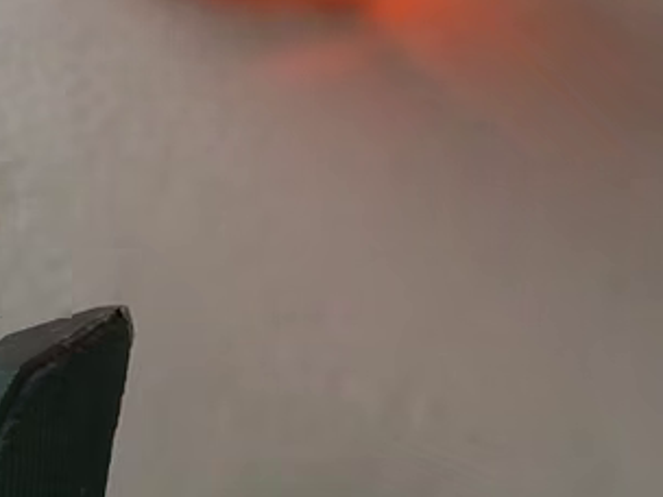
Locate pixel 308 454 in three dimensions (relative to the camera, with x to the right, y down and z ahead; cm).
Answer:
(-0.3, 2.9, 12.1)

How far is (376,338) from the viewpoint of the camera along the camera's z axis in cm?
13.4

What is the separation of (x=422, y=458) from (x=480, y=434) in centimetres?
1.0

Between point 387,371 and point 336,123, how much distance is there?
0.171ft

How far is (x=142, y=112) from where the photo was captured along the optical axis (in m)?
0.157

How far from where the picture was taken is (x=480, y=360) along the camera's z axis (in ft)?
0.439

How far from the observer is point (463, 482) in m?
0.121

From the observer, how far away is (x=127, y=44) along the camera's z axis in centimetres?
16.7

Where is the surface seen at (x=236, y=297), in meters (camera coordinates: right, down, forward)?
(-0.015, 0.008, 0.135)

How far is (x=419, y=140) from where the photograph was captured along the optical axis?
16.1 centimetres

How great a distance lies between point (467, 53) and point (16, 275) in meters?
0.099

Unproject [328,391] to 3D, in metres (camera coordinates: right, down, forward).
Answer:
(0.000, 0.021, 0.127)

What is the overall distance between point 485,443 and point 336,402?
0.022m

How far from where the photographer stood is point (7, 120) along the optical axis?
151 millimetres

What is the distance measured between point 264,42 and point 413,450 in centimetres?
8.8

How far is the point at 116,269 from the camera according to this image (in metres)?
0.135

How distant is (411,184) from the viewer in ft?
0.506
